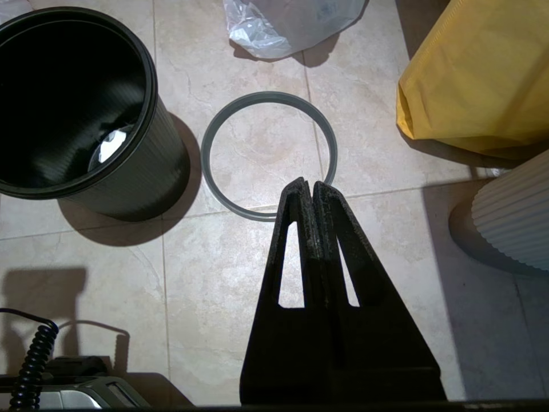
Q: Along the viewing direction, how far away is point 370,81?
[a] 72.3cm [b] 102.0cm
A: a
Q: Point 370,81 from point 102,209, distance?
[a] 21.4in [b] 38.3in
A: a
